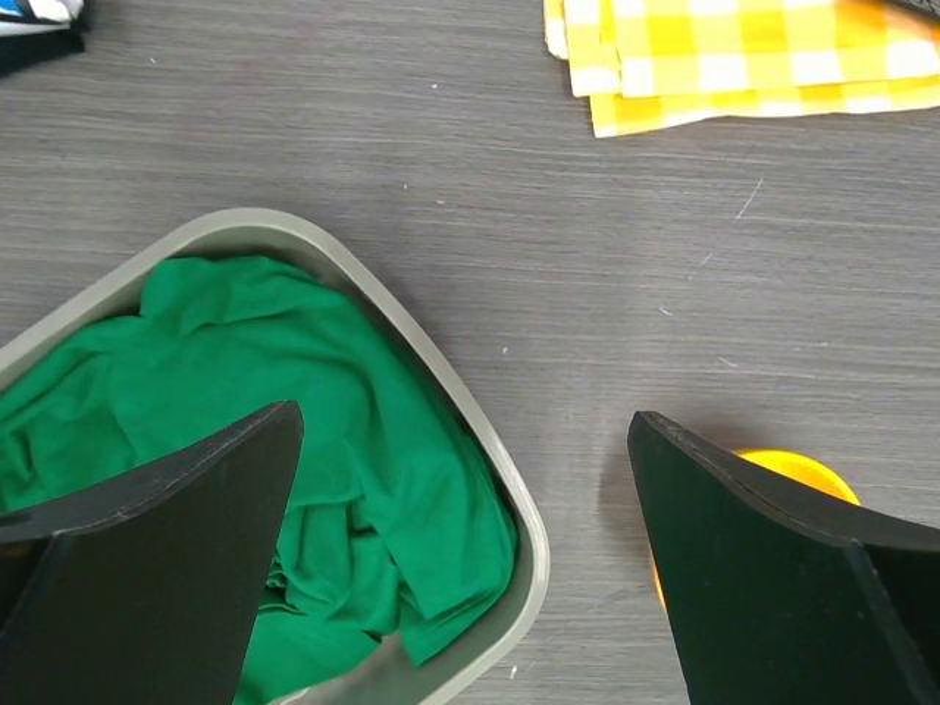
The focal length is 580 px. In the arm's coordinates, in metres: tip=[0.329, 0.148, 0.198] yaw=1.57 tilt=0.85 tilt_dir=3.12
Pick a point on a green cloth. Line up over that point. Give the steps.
Green cloth: pixel (397, 542)
Where the gripper would land: (461, 383)
Error right in the image ~ -0.032 m
Error up in the image ~ -0.081 m
Image right, in the arm's axes = (cos(yaw), sin(yaw)) = (cos(1.57), sin(1.57)) = (0.001, 1.000)
Image up, in the arm's axes = (-sin(yaw), cos(yaw)) = (-1.000, 0.001)
Move = error right * image right + error up * image up = -0.032 * (0.001, 1.000) + (-0.081) * (-1.000, 0.001) = (0.081, -0.032) m
Target = tip + move = (0.329, 0.148) + (0.081, -0.032) = (0.410, 0.116) m
Distance to move = sqrt(0.081**2 + (-0.032)**2) = 0.087 m
Lined up to begin with (within 0.02 m)? 0.087 >= 0.02, so no
